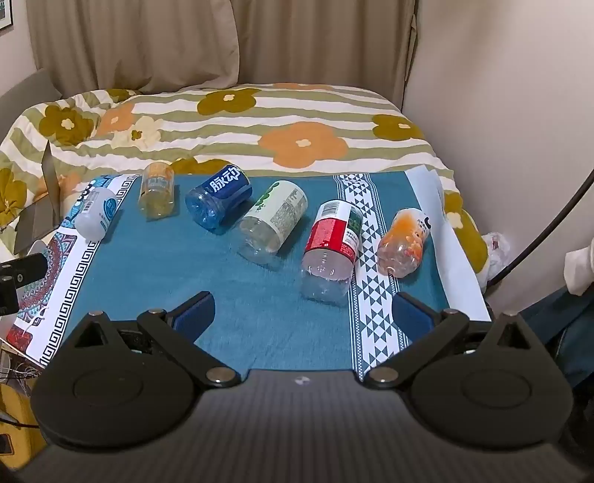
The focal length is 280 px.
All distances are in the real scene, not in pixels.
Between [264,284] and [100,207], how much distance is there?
28.4 cm

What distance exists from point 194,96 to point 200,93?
3.7 centimetres

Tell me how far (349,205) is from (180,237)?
0.243m

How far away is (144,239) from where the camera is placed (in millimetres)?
373

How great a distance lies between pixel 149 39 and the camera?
1.006 metres

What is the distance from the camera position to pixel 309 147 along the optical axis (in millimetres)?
851

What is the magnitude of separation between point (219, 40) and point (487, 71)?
110.8cm

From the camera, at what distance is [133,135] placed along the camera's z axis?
924 mm

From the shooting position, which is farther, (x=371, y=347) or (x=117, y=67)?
(x=117, y=67)

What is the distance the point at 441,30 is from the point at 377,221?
3.352ft

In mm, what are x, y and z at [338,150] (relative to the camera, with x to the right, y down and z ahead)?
(118, -253, 844)

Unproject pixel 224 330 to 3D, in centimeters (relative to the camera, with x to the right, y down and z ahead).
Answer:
(-8.7, 11.4, 29.5)

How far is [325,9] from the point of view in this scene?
1014 mm

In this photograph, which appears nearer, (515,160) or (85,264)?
(85,264)

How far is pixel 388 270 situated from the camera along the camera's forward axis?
1.121ft

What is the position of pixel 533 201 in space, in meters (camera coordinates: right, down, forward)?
(0.646, -0.082, 0.566)

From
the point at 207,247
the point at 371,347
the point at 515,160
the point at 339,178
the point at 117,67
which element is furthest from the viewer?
the point at 117,67

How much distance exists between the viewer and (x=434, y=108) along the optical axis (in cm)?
102.4

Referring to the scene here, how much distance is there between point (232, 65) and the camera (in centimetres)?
109.8

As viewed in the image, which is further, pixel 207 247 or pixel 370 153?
pixel 370 153

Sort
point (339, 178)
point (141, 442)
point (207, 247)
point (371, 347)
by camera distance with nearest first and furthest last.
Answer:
point (141, 442)
point (371, 347)
point (207, 247)
point (339, 178)

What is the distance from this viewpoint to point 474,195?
0.839 metres
